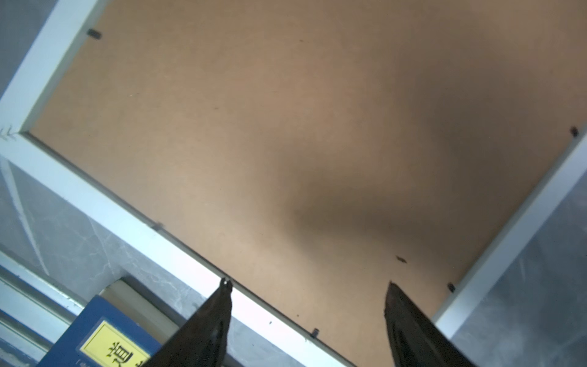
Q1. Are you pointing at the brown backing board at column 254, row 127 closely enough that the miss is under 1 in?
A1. No

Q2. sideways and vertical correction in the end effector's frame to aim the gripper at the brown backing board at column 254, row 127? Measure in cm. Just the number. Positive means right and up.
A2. -3.4, 5.3

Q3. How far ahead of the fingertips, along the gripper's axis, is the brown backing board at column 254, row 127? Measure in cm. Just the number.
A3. 7.8

